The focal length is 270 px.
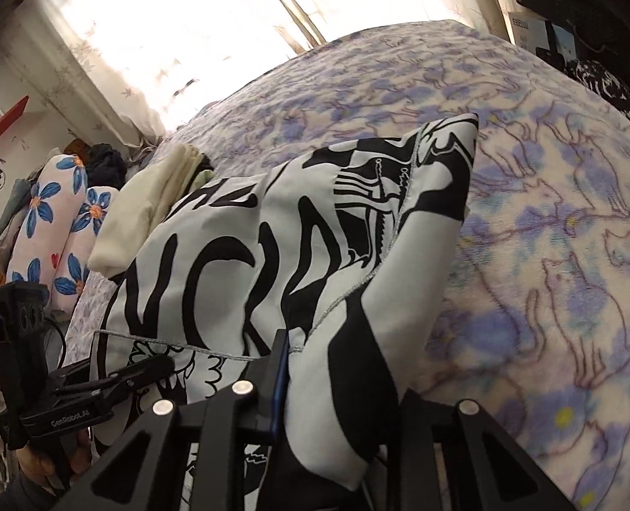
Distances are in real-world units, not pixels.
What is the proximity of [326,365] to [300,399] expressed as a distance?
0.01 meters

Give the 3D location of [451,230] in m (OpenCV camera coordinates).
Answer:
(0.043, -0.008, 0.075)

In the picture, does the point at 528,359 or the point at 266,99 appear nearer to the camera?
the point at 528,359

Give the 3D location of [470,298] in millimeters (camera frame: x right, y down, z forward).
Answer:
(113, 30, 166)

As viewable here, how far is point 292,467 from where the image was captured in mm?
62

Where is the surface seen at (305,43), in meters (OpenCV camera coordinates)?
(-0.039, -0.924, 0.876)

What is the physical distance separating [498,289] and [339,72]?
58.6 centimetres

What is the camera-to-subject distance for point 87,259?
713 millimetres

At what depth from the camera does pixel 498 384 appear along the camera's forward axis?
0.403ft

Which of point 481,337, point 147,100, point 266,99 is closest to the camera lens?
point 481,337

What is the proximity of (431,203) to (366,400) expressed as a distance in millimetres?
62

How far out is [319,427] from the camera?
6.4 centimetres

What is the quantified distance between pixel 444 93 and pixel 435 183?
352mm

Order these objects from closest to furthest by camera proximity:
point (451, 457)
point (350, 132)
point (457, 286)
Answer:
point (451, 457) → point (457, 286) → point (350, 132)

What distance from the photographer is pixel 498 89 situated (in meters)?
0.25

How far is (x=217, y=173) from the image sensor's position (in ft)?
1.61

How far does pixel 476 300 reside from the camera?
163mm

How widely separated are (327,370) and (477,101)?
1.249ft

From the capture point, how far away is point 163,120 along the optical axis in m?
1.16

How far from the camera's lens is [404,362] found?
0.07 metres

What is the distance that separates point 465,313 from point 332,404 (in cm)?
14.1

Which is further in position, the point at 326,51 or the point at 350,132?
the point at 326,51

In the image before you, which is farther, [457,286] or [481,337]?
[457,286]
